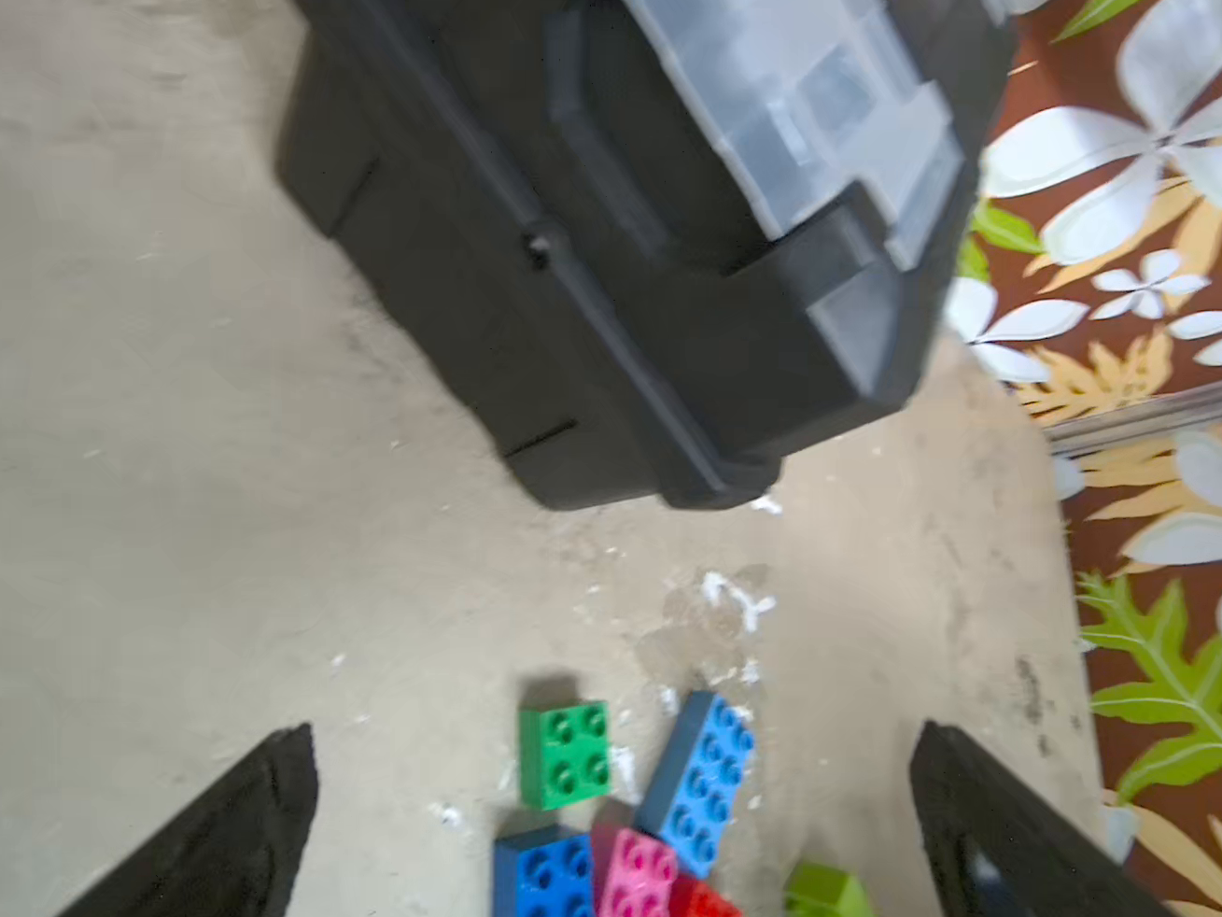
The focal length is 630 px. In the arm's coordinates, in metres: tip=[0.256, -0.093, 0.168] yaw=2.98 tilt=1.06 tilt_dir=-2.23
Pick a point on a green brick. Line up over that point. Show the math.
Green brick: pixel (564, 738)
Where the gripper would land: (307, 731)
Offset right in the image ≈ 0.090 m
Offset up in the image ≈ -0.005 m
Image right, in the arm's axes = (cos(yaw), sin(yaw)) = (cos(2.98), sin(2.98)) = (-0.987, 0.161)
Image up, in the arm's axes = (-sin(yaw), cos(yaw)) = (-0.161, -0.987)
Move = offset right × image right + offset up × image up = 0.090 × (-0.987, 0.161) + (-0.005) × (-0.161, -0.987) = (-0.088, 0.019) m
New position = tip + move = (0.256, -0.093) + (-0.088, 0.019) = (0.168, -0.074) m
Distance to move = √((-0.088)² + 0.019²) = 0.090 m
Lined up before moving (within 0.02 m)? 0.090 ≥ 0.02, so no
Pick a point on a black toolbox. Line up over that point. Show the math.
Black toolbox: pixel (651, 341)
Where the gripper would land: (307, 731)
Offset right in the image ≈ 0.043 m
Offset up in the image ≈ 0.099 m
Image right, in the arm's axes = (cos(yaw), sin(yaw)) = (cos(2.98), sin(2.98)) = (-0.987, 0.161)
Image up, in the arm's axes = (-sin(yaw), cos(yaw)) = (-0.161, -0.987)
Move = offset right × image right + offset up × image up = 0.043 × (-0.987, 0.161) + 0.099 × (-0.161, -0.987) = (-0.058, -0.091) m
New position = tip + move = (0.256, -0.093) + (-0.058, -0.091) = (0.198, -0.184) m
Distance to move = √((-0.058)² + (-0.091)²) = 0.108 m
Lined up before moving (within 0.02 m)? 0.108 ≥ 0.02, so no
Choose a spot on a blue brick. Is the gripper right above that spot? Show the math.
Blue brick: pixel (688, 804)
Where the gripper would land: (307, 731)
Offset right in the image ≈ 0.156 m
Offset up in the image ≈ -0.031 m
Image right, in the arm's axes = (cos(yaw), sin(yaw)) = (cos(2.98), sin(2.98)) = (-0.987, 0.161)
Image up, in the arm's axes = (-sin(yaw), cos(yaw)) = (-0.161, -0.987)
Move = offset right × image right + offset up × image up = 0.156 × (-0.987, 0.161) + (-0.031) × (-0.161, -0.987) = (-0.149, 0.056) m
New position = tip + move = (0.256, -0.093) + (-0.149, 0.056) = (0.107, -0.037) m
Distance to move = √((-0.149)² + 0.056²) = 0.159 m
Lined up (within 0.02 m)? 0.159 ≥ 0.02, so no
